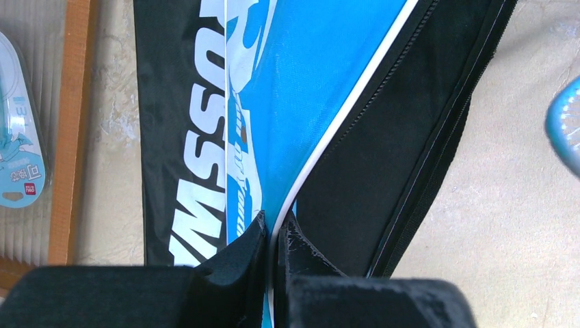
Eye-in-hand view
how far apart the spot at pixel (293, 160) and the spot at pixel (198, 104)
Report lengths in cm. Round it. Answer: 18
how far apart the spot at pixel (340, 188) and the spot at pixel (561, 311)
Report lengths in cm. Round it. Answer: 24
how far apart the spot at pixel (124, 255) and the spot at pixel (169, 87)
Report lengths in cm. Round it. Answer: 19
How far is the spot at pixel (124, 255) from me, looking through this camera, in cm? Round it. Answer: 31
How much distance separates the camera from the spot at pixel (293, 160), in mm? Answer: 105
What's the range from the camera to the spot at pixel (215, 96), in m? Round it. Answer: 0.25
